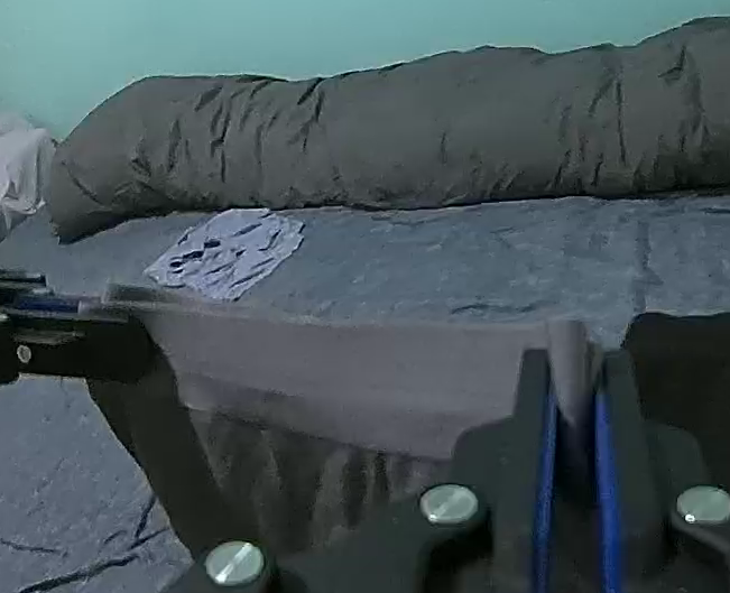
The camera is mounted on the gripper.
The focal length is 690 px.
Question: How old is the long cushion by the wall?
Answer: Can't tell from the photo.

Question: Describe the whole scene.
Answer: Two dark grippers, at least one with blue-lined jaws, hold up a greyish piece of fabric over a surface covered in blue-grey cloth. Behind it lie a small, crumpled, pale cloth and a long, dark grey, wrinkled cushion or bolster. The wall at the back is pale green, and some white fabric is at the left edge.

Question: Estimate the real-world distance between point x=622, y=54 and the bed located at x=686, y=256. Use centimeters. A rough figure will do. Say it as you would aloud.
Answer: forty centimetres

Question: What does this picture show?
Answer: It shows grippers holding a piece of greyish fabric stretched out above a cloth-covered surface, with a long dark cushion against a green wall behind.

